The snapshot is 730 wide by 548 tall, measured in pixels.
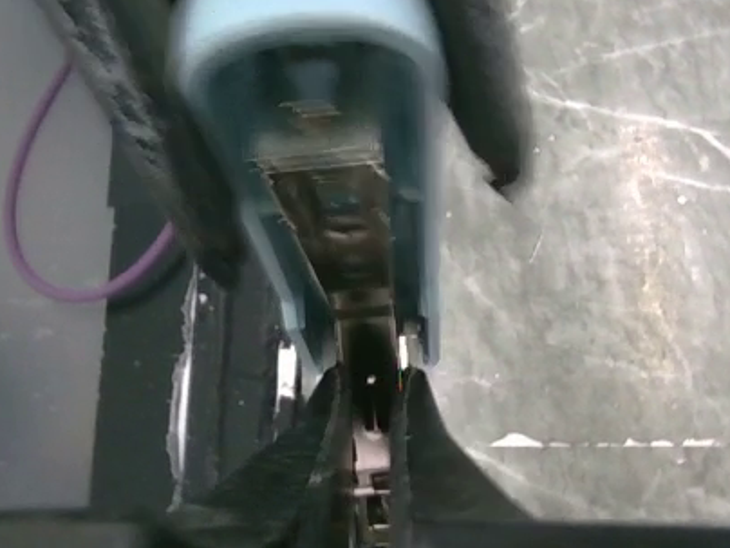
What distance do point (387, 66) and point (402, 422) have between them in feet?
0.18

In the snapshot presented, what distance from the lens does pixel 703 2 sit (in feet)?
1.27

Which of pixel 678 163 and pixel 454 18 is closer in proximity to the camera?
pixel 454 18

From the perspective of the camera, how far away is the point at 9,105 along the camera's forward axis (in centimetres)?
48.0

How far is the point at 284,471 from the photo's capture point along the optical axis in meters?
0.09

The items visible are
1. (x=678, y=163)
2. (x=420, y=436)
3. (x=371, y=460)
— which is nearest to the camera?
(x=420, y=436)

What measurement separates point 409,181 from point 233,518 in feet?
0.15

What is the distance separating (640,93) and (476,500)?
0.36 m

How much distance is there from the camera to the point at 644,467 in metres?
0.34

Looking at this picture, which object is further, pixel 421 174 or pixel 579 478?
pixel 579 478

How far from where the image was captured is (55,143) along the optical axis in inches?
18.24

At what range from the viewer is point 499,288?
1.231ft

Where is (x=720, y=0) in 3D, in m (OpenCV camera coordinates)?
(0.196, -0.151, 0.386)

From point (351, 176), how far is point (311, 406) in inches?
1.85

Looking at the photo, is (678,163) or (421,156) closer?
(421,156)

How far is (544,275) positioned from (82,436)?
273 millimetres

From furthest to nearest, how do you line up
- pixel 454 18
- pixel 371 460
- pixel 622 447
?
pixel 622 447 > pixel 371 460 > pixel 454 18

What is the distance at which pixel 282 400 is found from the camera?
1.271ft

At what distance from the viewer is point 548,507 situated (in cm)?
34.2

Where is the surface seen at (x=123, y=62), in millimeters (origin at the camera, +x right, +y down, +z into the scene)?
(-25, -22, 76)

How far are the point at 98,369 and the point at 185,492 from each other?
0.296 feet

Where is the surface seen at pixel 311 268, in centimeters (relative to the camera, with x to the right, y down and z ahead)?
(-0.8, -0.1, 11.1)

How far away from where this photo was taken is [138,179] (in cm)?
44.0
